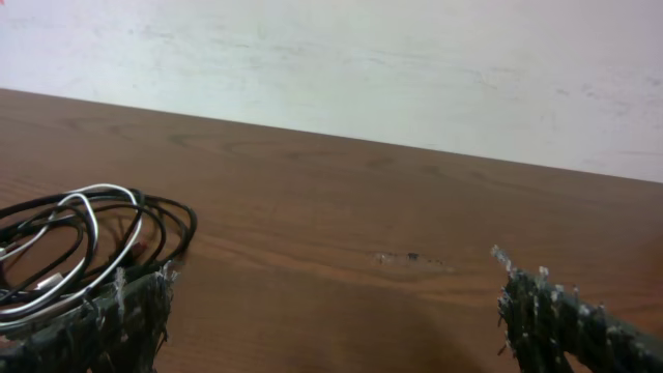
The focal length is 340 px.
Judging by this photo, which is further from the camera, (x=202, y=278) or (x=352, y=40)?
(x=352, y=40)

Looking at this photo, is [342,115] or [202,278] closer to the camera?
[202,278]

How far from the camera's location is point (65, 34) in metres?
0.61

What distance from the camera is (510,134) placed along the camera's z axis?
1.892 feet

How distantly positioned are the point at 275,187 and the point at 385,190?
15.5 cm

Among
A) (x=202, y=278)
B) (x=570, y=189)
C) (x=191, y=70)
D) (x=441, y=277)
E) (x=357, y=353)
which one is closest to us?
(x=357, y=353)

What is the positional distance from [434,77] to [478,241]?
11.43 inches

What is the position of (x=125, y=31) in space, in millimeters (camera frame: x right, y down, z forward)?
(-360, -272, 592)

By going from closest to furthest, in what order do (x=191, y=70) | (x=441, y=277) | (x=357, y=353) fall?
(x=357, y=353), (x=441, y=277), (x=191, y=70)

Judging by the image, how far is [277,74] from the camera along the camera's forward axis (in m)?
0.59

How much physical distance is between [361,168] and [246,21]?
309mm

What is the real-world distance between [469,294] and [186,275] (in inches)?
10.66

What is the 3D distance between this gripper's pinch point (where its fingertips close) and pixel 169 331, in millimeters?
228

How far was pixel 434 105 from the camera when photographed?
0.57m

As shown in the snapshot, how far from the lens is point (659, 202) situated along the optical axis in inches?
20.21

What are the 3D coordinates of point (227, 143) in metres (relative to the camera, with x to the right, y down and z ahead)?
(-0.169, -0.069, 0.563)

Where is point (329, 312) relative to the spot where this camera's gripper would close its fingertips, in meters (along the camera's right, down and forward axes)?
(0.002, 0.077, 0.198)

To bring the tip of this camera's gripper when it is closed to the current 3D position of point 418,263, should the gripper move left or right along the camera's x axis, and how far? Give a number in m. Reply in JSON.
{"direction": "right", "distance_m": 0.095}

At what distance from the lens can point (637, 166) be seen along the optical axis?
56.9 centimetres

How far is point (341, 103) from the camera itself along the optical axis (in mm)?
597

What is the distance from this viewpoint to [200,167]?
0.49m

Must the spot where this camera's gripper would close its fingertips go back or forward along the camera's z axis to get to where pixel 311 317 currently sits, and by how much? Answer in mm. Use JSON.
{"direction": "forward", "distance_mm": 193}

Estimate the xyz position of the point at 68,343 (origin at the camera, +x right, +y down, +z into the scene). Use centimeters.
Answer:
(-4.8, 2.9, 6.2)

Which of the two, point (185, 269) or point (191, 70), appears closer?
point (185, 269)

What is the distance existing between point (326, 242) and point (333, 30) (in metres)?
0.36

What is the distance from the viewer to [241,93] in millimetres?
616

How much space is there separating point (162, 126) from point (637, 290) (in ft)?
2.30
